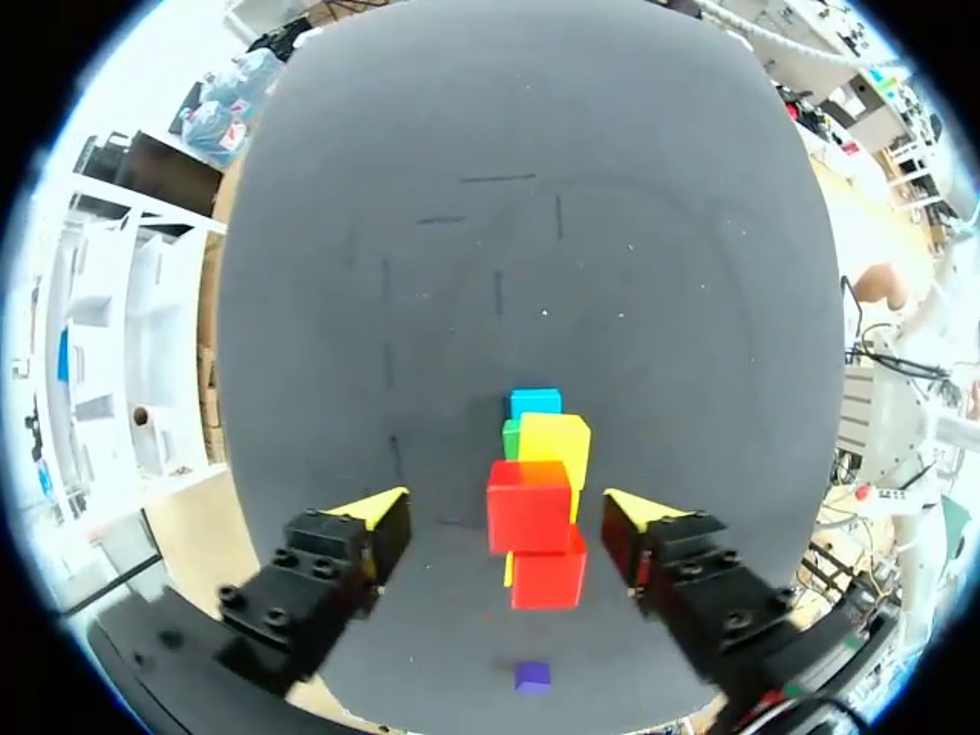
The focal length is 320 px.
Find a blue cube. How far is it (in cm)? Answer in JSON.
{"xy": [525, 398], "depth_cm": 19.8}
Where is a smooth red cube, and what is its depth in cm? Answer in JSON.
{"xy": [529, 493], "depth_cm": 10.8}
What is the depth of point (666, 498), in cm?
22.6
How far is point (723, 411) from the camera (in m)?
0.22
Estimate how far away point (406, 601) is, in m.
0.24
